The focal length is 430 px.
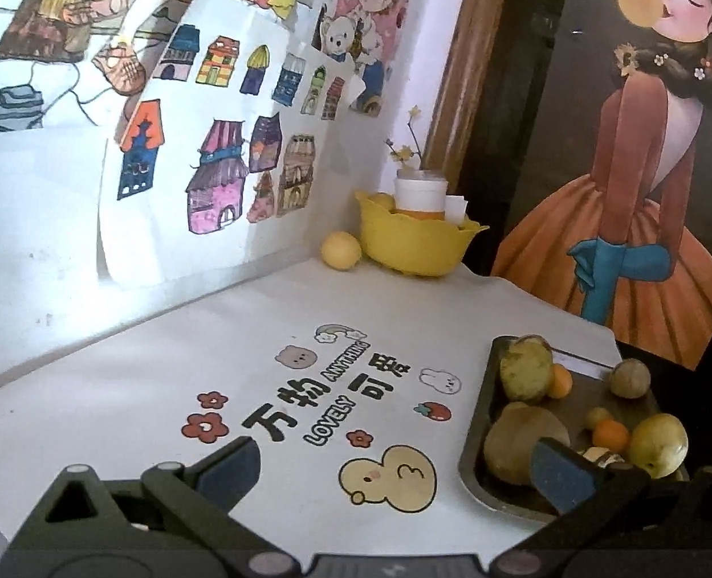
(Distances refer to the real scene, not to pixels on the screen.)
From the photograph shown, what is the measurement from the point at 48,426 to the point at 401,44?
739 mm

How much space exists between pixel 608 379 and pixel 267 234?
1.460 feet

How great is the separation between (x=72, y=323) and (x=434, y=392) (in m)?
0.316

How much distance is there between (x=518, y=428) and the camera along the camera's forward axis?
0.827ft

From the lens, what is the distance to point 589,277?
87.6 centimetres

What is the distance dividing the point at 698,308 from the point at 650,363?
0.188m

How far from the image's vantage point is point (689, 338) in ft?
2.594

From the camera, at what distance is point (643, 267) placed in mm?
813

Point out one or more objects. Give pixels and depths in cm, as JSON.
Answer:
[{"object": "desk", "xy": [255, 342], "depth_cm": 37.5}]

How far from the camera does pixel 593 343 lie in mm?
568

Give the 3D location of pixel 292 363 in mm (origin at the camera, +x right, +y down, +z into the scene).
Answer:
(-55, 63, 358)

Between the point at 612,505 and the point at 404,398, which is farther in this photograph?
the point at 404,398

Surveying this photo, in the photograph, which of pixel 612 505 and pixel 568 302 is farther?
pixel 568 302

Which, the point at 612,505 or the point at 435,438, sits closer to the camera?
the point at 612,505

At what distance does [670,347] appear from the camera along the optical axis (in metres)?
0.818

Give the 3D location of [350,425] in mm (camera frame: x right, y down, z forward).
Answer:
(-5, 98, 294)

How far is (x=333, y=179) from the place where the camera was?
61.8 cm

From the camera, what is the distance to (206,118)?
34.6 centimetres
